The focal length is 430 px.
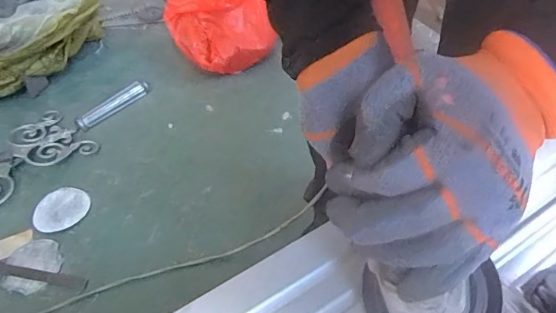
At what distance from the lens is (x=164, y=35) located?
152.9 cm

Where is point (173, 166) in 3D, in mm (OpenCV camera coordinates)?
(-258, 23, 1102)

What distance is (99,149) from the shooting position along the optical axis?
3.791 ft

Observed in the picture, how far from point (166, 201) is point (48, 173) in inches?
12.76

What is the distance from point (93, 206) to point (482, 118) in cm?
98.6

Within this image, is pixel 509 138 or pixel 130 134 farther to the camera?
pixel 130 134

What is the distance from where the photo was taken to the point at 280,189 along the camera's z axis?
1018mm

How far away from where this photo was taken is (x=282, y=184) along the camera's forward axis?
102.8 centimetres

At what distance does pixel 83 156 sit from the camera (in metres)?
1.137

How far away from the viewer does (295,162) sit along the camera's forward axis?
1.076 m

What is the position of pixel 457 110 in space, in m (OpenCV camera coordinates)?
(0.094, -0.024, 0.218)

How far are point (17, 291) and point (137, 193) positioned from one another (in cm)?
29.2

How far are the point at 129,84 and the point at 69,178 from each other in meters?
0.380

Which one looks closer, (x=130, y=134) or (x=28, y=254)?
(x=28, y=254)

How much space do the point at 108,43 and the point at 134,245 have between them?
845mm

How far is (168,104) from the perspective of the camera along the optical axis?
1.272 m

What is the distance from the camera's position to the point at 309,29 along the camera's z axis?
1.158ft

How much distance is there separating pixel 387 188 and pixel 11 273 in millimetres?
956

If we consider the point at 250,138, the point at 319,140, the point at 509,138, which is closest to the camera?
the point at 509,138

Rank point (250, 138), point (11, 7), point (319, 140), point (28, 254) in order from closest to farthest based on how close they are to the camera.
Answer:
point (319, 140)
point (28, 254)
point (250, 138)
point (11, 7)

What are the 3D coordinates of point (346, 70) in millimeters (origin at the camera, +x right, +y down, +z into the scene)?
(43, -54, 265)

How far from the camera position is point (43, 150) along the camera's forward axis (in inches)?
45.44

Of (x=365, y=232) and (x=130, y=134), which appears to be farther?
(x=130, y=134)
